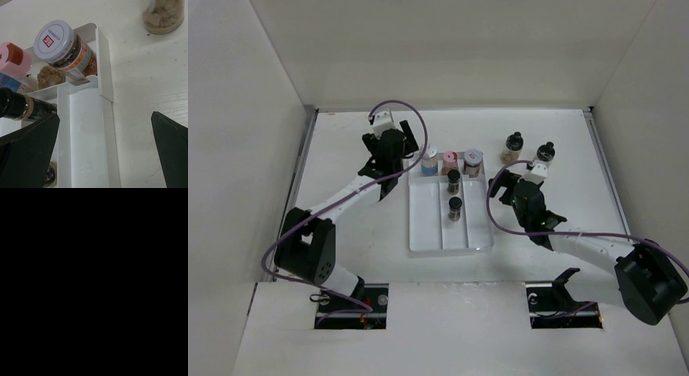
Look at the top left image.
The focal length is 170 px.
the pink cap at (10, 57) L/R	left
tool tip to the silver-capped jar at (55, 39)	13.4 cm
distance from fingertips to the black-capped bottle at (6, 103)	13.6 cm
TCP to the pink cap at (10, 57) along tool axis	10.6 cm
